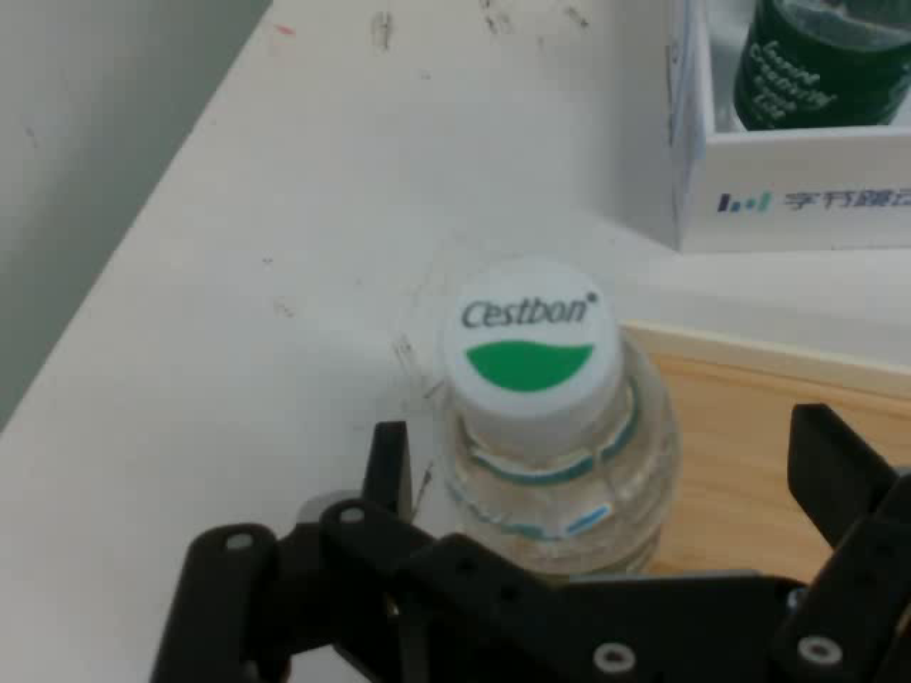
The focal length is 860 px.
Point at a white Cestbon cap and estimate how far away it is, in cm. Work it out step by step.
Position in the image: (533, 355)
Endpoints: (487, 442), (573, 269)
Span in pixels = √((573 − 487)² + (442 − 269)²) = 193 px
True span ≈ 3.6 cm
Distance = focal length × true span ÷ span in pixels = 860 × 3.6 ÷ 193 = 16.0 cm
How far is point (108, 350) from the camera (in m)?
0.377
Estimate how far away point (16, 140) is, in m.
0.508
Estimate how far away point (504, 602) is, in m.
0.105
